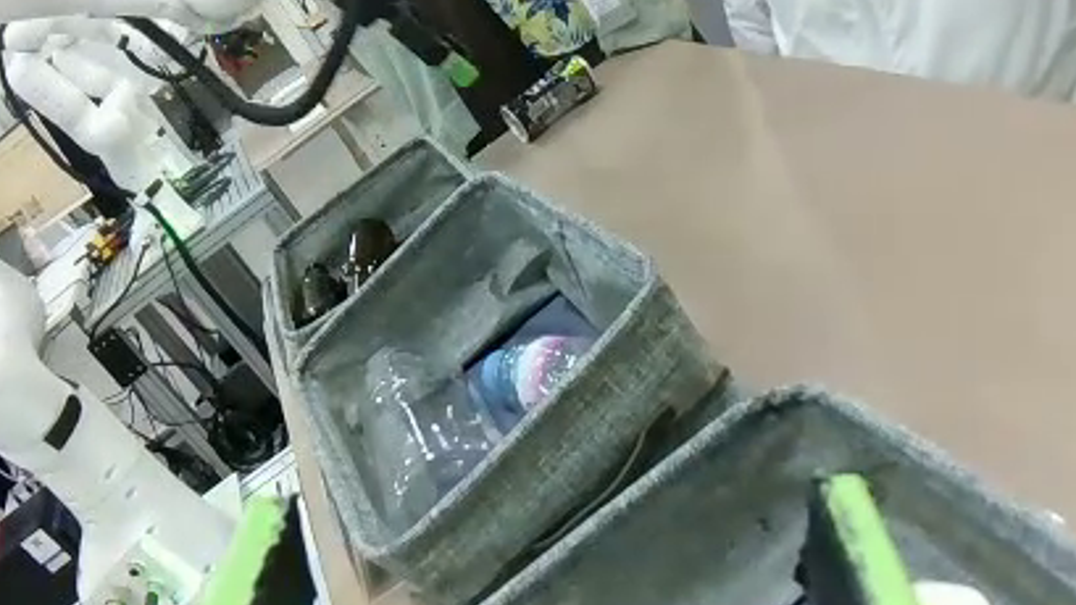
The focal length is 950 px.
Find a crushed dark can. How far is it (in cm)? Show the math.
Location: (545, 101)
Edges: (511, 127), (587, 71)
Span in the image = sqrt((587 - 511)**2 + (127 - 71)**2) = 94 px
True span ~ 11.1 cm
Distance from the camera = focal length * true span / span in the image = 950 * 11.1 / 94 = 112.2 cm
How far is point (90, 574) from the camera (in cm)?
91.0
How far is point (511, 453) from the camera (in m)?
0.46
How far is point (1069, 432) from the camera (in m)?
0.39
